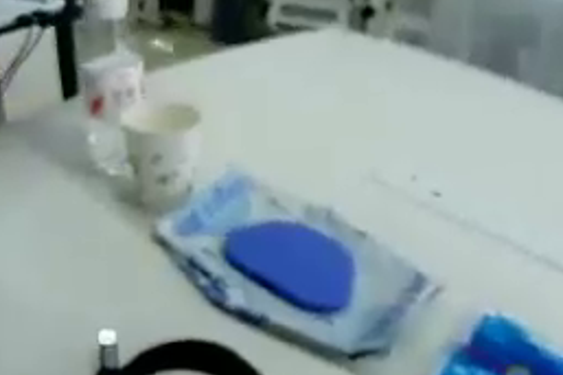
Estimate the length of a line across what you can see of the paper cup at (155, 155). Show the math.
Physical size ≈ 6.1 cm
Endpoints: (128, 155), (198, 155)
Apparent size = 198 - 128 = 70 px
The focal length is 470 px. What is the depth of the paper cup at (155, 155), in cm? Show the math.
Depth = focal length · physical size / apparent size = 470 · 6.1 / 70 = 41.0 cm
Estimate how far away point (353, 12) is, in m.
2.80
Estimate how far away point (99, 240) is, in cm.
37.3
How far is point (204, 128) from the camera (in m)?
0.56
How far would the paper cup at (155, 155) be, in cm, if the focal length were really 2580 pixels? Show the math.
Depth = focal length · physical size / apparent size = 2580 · 6.1 / 70 = 224.8 cm
